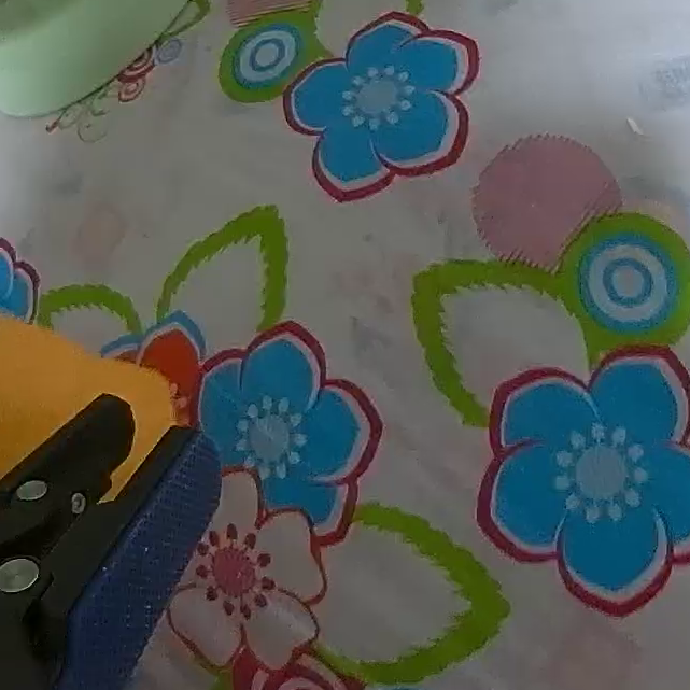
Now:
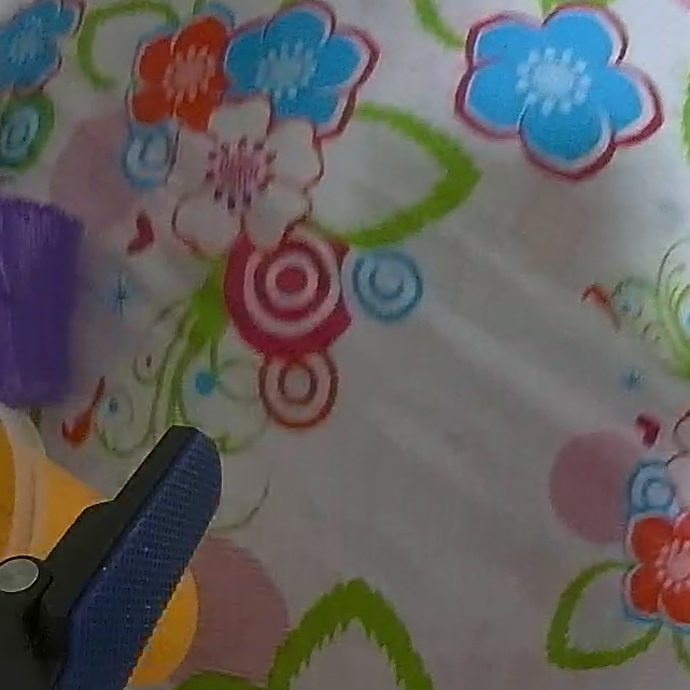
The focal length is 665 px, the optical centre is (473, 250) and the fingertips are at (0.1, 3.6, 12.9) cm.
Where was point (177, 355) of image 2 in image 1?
out of view
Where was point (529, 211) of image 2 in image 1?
[565, 651]
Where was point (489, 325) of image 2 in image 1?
out of view
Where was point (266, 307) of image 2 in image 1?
out of view
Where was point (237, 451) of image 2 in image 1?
out of view
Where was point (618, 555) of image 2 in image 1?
out of view
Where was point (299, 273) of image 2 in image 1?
out of view
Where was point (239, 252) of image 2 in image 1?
[244, 665]
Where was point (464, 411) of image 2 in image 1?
out of view
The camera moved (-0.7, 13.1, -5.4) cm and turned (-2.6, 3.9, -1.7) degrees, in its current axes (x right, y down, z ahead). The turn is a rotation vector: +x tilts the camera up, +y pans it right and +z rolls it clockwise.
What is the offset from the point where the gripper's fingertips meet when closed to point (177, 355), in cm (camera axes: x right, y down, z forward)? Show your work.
Same point in image 1: out of view, so can't triangulate
Depth by eye: about 22.6 cm
Right of the camera: about -11.0 cm
Down from the camera: about 3.9 cm
From the fingertips = (right, down, depth) - fingertips = (-11.0, 3.9, 22.6) - (0.1, 3.6, 12.9) = (-11.1, 0.3, 9.7) cm
Is that point where the fingertips would close? no
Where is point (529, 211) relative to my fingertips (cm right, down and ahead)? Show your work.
Same point in image 1: (565, 651)
Lens distortion: too large to triangulate
Depth by eye: about 23.7 cm
Right of the camera = (x - centre x) * depth / focal length = (529 - 473) * 23.7 / 665 = 2.0 cm
Down from the camera = (y - centre y) * depth / focal length = (211 - 250) * 23.7 / 665 = -1.4 cm
From the fingertips = (right, down, depth) - fingertips = (2.0, -1.4, 23.7) - (0.1, 3.6, 12.9) = (1.9, -5.0, 10.8) cm
Is that point where the fingertips would close? no
